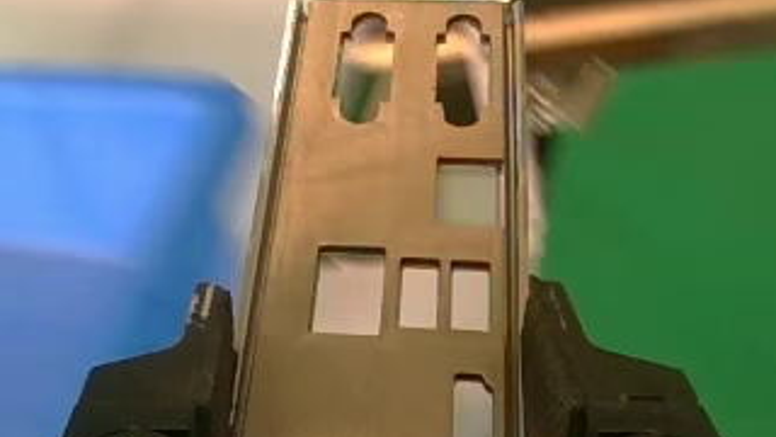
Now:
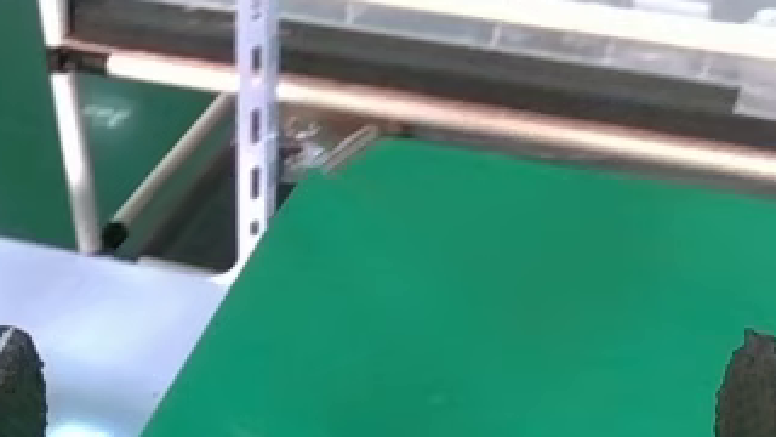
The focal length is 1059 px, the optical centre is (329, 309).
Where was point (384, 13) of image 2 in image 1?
out of view
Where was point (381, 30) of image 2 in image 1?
out of view
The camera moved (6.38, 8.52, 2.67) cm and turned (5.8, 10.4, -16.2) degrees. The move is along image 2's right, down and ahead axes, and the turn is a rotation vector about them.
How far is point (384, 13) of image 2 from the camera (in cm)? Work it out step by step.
Same point in image 1: out of view, so can't triangulate
Depth by eye ≈ 103.8 cm
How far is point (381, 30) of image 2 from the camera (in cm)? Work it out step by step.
Same point in image 1: out of view, so can't triangulate
Depth by eye ≈ 103.0 cm
